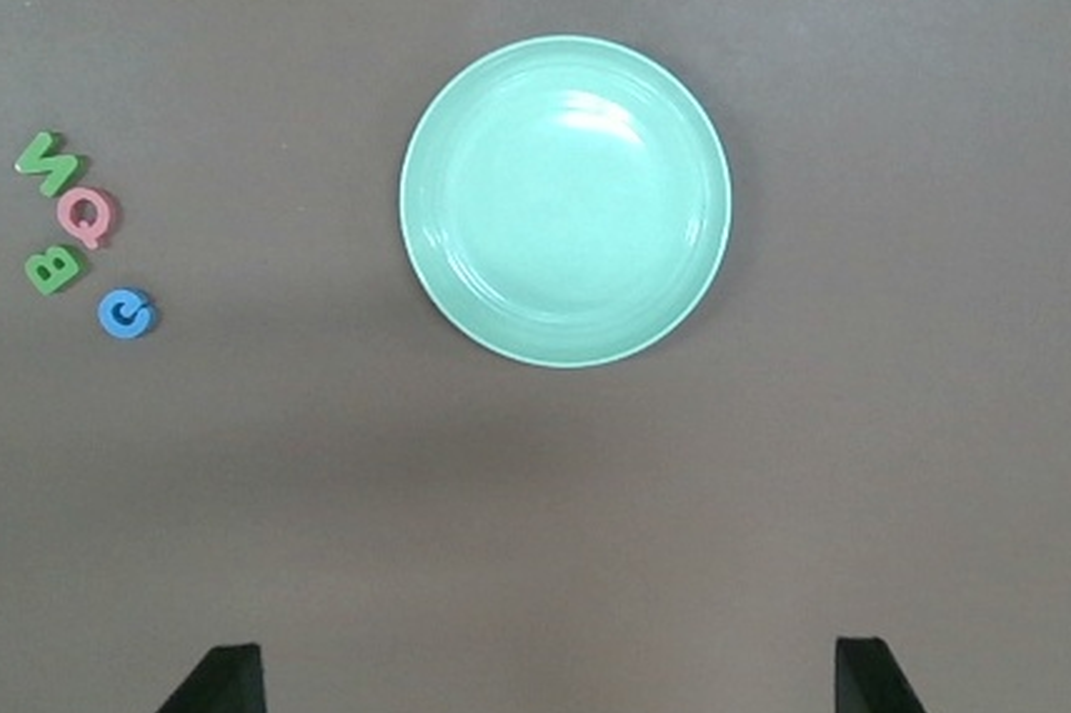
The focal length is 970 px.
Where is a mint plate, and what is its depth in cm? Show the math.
Pixel: (566, 203)
Opposite edges: (447, 320), (681, 86)
Apparent size = sqrt((681 - 447)^2 + (320 - 86)^2) = 331 px
True size: about 19.9 cm
Distance = focal length * true size / apparent size = 970 * 19.9 / 331 = 58.3 cm
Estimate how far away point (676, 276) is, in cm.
60.1
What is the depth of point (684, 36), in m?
0.587
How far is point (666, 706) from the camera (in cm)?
66.5
